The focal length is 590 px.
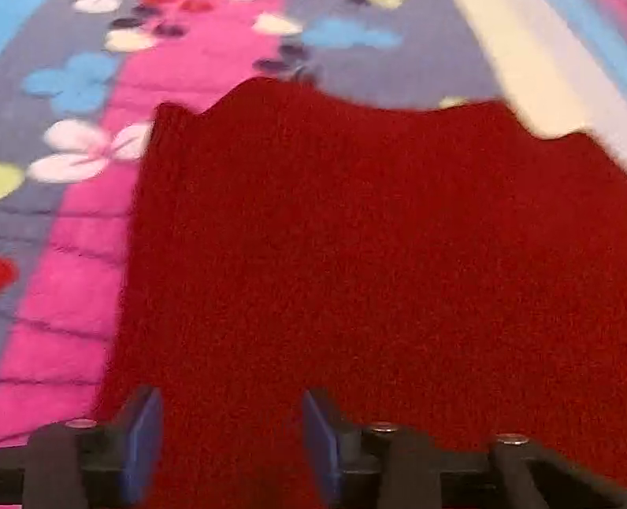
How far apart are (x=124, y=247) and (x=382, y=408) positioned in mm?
146

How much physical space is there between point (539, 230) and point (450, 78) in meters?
0.204

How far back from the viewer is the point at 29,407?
21.1 cm

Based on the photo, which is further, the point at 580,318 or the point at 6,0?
the point at 6,0

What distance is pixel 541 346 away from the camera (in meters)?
0.291

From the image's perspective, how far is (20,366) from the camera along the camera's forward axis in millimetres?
222

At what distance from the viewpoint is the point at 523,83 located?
53.1 cm

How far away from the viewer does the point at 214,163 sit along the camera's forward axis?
31.6cm

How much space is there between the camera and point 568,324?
0.304m

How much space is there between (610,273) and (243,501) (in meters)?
0.267

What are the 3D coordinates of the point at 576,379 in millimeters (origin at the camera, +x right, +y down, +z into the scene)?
(141, 65, 284)

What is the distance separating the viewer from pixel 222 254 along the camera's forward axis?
280 mm

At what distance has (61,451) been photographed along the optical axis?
0.085 m

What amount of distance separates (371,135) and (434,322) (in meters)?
0.131

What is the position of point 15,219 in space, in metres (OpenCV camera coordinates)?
(-0.152, -0.019, 0.273)

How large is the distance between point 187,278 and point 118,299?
33 mm

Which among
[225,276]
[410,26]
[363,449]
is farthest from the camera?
[410,26]

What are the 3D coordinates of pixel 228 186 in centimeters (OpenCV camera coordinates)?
(-4.5, -3.6, 30.7)

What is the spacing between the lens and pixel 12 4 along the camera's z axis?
420 mm

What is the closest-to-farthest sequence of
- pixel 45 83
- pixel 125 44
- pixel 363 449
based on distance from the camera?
1. pixel 363 449
2. pixel 45 83
3. pixel 125 44

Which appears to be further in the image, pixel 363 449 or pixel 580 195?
pixel 580 195

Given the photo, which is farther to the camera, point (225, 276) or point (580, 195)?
point (580, 195)

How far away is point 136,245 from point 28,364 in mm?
79
